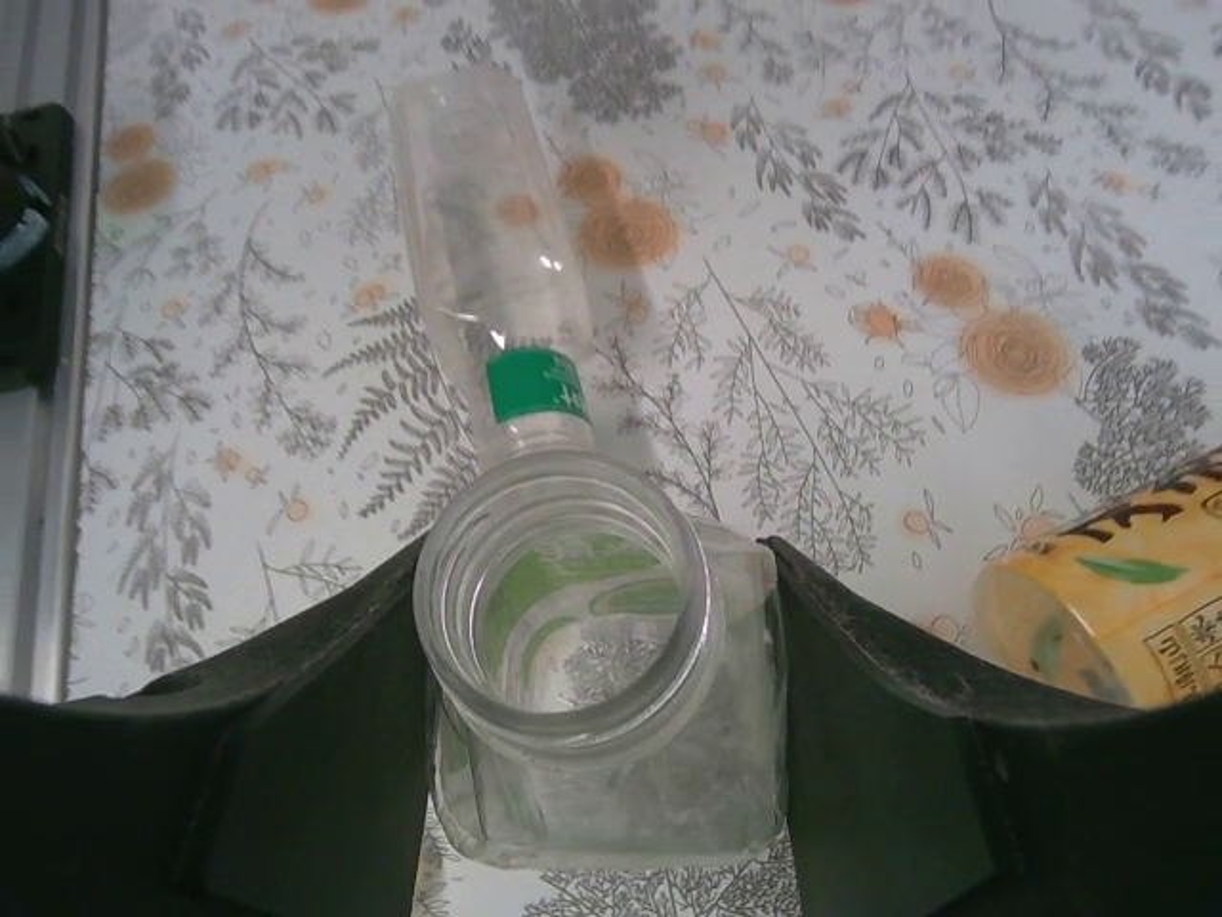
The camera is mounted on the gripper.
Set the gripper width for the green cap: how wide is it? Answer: 3.1 centimetres.
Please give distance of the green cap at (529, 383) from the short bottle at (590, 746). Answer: 15.4 centimetres.
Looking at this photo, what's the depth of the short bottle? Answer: 11.2 centimetres.
